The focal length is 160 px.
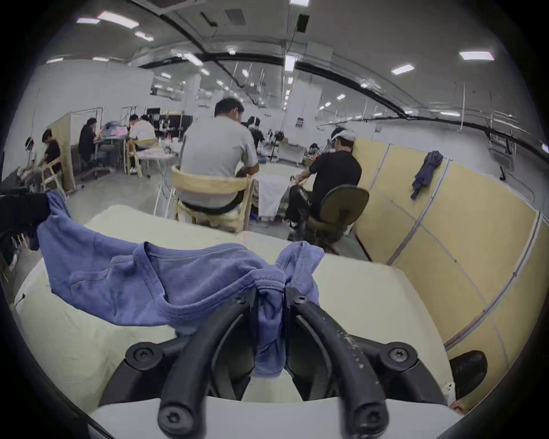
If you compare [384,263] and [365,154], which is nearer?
[384,263]

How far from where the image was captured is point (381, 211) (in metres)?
1.555

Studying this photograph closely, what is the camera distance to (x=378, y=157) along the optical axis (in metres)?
1.712

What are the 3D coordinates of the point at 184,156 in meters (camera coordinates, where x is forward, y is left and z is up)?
(0.788, 0.510, 0.362)

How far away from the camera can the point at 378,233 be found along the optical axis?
1.544 metres

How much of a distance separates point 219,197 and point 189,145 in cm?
35.4

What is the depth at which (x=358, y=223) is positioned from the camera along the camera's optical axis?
193.6 cm

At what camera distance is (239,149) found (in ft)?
2.851

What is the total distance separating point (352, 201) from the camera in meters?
1.210

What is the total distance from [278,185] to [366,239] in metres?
1.194

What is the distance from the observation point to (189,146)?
0.773m

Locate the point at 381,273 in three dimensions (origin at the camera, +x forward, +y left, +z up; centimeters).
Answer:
(76.8, -61.0, -30.6)

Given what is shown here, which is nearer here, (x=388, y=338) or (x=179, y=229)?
(x=388, y=338)

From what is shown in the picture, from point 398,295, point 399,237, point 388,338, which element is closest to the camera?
point 388,338

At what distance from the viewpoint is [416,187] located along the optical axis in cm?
109.0

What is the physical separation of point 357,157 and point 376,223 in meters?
1.171

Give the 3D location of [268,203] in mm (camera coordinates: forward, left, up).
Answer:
(1752, 61, 175)

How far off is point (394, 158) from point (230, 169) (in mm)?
1733

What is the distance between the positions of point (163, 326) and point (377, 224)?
1.943m

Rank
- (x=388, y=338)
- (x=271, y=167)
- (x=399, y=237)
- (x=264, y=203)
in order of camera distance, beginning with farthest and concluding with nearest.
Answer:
(x=271, y=167) > (x=264, y=203) > (x=399, y=237) > (x=388, y=338)

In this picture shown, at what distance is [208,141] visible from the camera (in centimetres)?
78.0

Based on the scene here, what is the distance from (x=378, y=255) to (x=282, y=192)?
122.5cm

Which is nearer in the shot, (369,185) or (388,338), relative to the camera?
(388,338)
